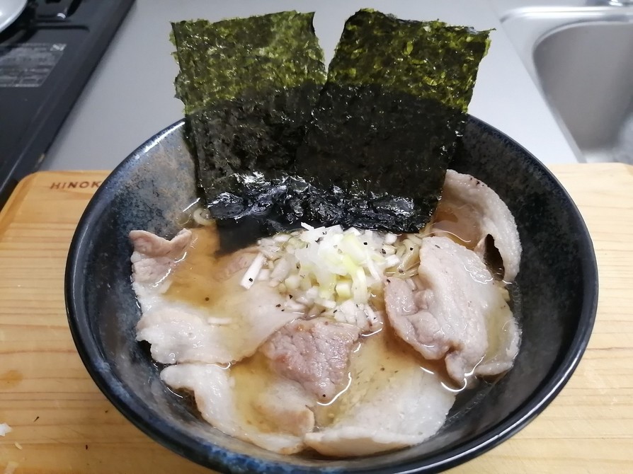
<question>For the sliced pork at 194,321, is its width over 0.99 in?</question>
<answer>Yes.</answer>
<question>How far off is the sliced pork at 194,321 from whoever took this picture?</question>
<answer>Close to 0.261 m.</answer>
